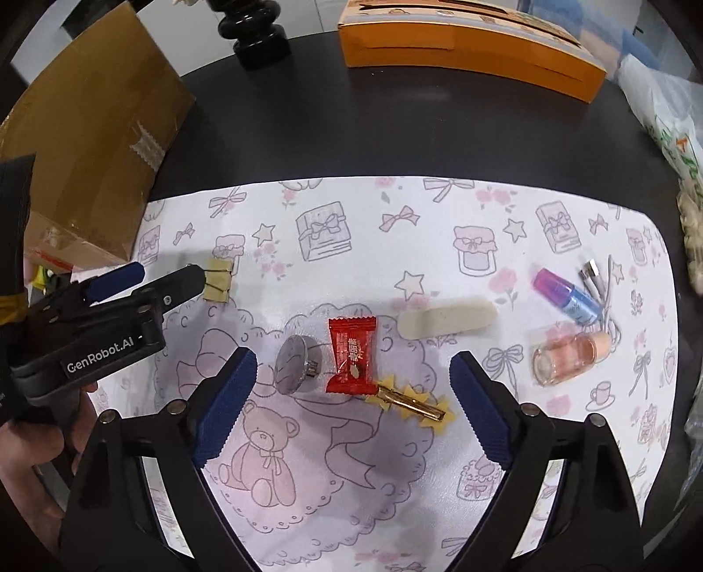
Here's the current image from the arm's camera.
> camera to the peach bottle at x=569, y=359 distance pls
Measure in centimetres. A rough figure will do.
around 13 centimetres
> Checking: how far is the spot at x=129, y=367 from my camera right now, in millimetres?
around 189 millimetres
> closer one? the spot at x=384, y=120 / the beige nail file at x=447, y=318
the beige nail file at x=447, y=318
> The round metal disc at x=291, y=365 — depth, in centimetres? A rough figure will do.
around 16 centimetres
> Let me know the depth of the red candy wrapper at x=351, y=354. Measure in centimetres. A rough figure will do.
around 15 centimetres
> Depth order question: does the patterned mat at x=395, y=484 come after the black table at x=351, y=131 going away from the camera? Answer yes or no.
no
